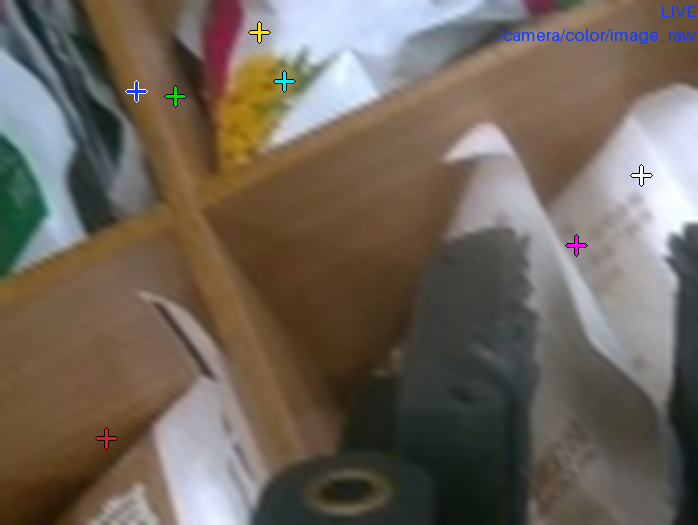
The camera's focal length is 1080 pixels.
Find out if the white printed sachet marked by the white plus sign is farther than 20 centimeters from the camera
No
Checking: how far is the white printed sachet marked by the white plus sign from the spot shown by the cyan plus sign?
Approximately 4.8 centimeters
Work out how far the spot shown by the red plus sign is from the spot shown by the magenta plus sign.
Approximately 6.5 centimeters
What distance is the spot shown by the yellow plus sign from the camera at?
Approximately 15.6 centimeters
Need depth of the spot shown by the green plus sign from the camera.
Approximately 14.7 centimeters
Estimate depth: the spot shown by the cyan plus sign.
Approximately 14.4 centimeters
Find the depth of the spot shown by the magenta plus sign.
Approximately 13.4 centimeters
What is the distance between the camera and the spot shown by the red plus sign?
Approximately 14.3 centimeters
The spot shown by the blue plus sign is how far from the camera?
Approximately 12.1 centimeters
